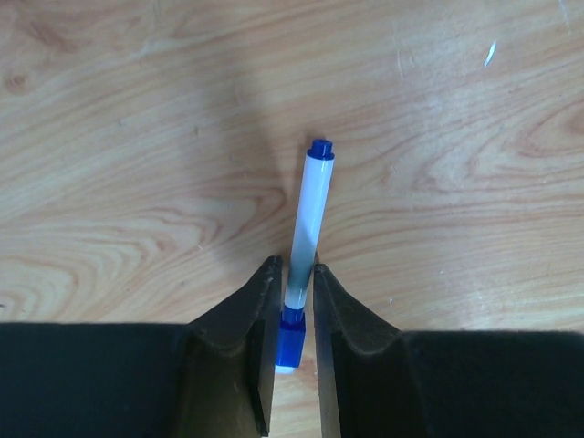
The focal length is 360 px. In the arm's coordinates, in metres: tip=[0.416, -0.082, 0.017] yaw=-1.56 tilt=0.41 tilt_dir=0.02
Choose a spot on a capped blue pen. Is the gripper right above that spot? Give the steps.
Capped blue pen: pixel (307, 213)
Spot straight below the gripper: (295, 266)
Offset right in the picture: about 0.004 m
Offset up in the picture: about 0.027 m
Picture right, in the arm's axes = (cos(yaw), sin(yaw)) = (cos(-1.56), sin(-1.56)) = (0.011, -1.000)
Picture up, in the arm's axes = (-sin(yaw), cos(yaw)) = (1.000, 0.011)
Move = offset right * picture right + offset up * picture up = 0.004 * (0.011, -1.000) + 0.027 * (1.000, 0.011) = (0.027, -0.004) m
Goal = tip + move = (0.416, -0.082) + (0.027, -0.004) = (0.443, -0.086) m
Distance to move = sqrt(0.027^2 + (-0.004)^2) = 0.027 m
Lined up (within 0.02 m)? 0.027 >= 0.02, so no
